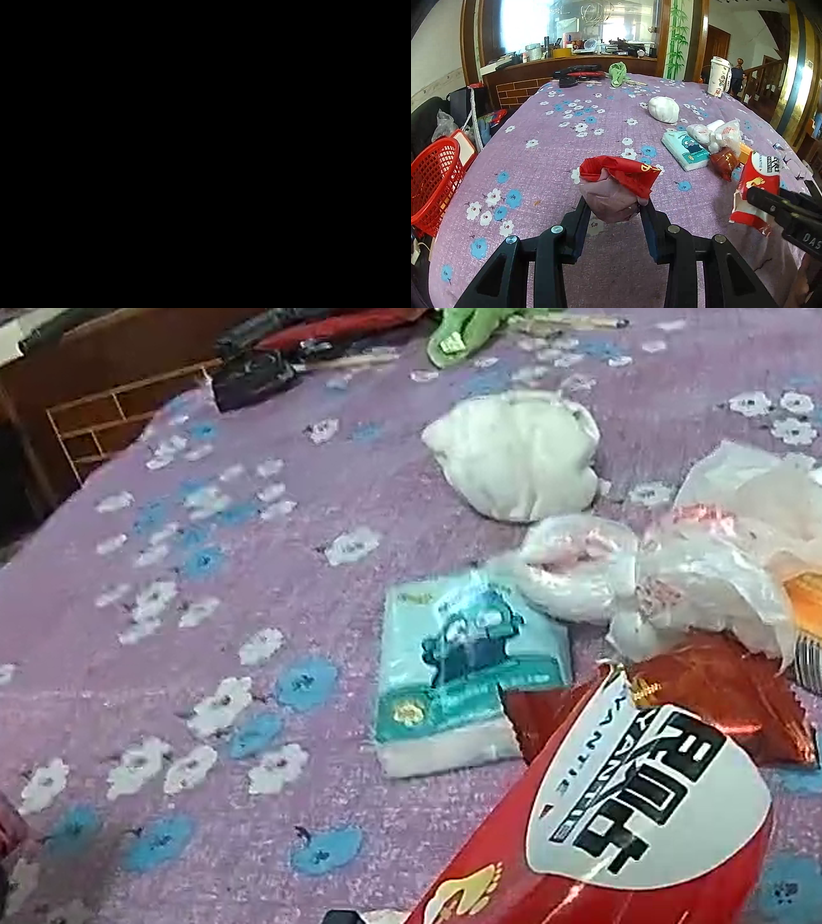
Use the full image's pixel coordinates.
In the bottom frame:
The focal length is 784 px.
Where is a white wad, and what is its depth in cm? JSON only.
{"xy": [518, 455], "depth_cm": 29.8}
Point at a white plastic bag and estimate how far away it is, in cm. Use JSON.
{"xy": [697, 564], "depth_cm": 18.3}
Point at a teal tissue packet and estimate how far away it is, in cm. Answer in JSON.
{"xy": [468, 666], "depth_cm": 22.2}
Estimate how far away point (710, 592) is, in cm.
18.3
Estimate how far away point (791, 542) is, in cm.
18.4
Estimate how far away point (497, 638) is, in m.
0.227
